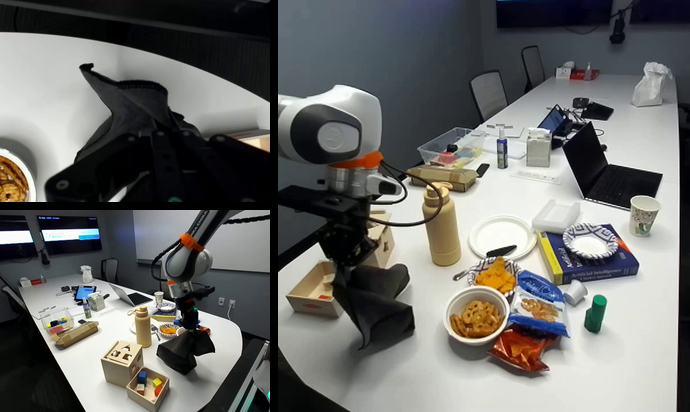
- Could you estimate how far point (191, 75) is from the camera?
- 0.408 m
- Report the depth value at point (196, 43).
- 1.172 m
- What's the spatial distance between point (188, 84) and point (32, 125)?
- 0.298 m
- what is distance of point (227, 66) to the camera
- 1.192 m
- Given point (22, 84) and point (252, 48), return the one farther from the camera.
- point (252, 48)
